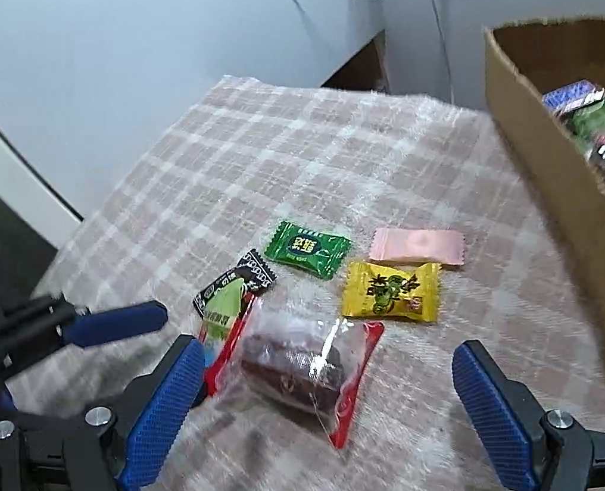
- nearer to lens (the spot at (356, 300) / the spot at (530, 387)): the spot at (530, 387)
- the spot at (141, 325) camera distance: 18.0cm
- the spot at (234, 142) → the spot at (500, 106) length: 21.0cm
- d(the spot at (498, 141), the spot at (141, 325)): 24.1cm
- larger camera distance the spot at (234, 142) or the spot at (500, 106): the spot at (234, 142)
